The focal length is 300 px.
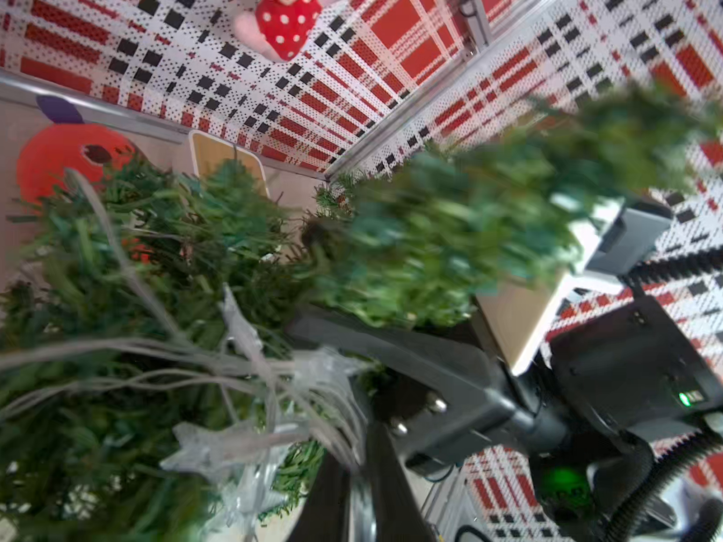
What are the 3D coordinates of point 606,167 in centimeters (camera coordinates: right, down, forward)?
(5.9, -2.4, 7.4)

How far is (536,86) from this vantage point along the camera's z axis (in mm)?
612

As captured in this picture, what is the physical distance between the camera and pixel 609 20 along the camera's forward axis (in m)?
0.55

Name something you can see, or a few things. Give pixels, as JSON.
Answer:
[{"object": "string light", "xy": [246, 357]}]

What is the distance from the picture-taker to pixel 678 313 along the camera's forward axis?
532 mm

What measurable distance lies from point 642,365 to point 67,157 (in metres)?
0.45

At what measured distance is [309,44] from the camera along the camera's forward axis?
50.2 centimetres

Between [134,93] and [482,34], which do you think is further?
[482,34]

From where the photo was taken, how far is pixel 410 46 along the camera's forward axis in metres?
0.58

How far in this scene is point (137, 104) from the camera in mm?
469

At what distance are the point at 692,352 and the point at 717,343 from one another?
0.57m

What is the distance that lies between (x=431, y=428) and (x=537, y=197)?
0.301 ft

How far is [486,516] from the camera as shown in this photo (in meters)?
0.74

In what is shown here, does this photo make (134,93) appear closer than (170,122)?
Yes

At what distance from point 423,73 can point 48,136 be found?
2.096 feet

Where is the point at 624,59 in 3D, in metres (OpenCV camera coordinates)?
(0.465, -0.352, 0.542)

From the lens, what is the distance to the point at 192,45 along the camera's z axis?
43.1 cm
